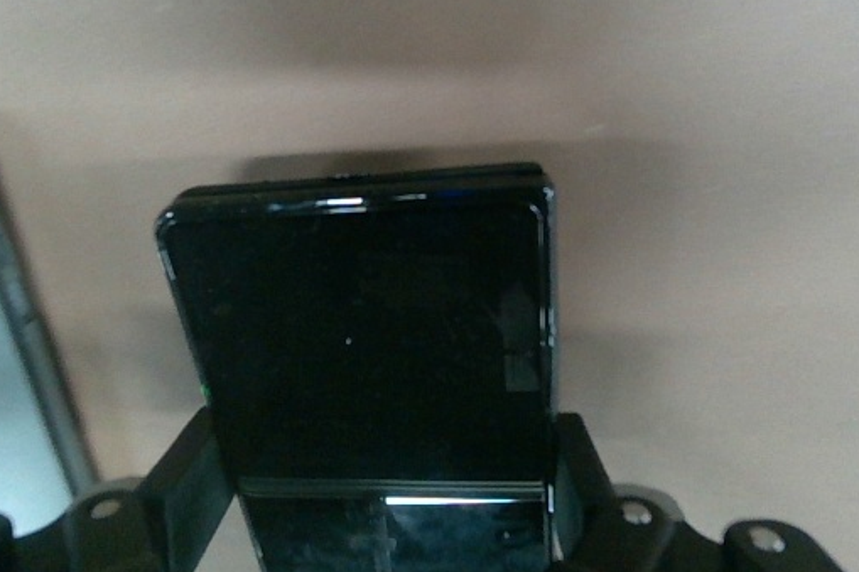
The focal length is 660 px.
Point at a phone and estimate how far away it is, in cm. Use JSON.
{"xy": [370, 314], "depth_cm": 12.3}
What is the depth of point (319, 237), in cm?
11.7
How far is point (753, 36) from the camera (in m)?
0.125
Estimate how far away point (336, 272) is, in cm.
12.0
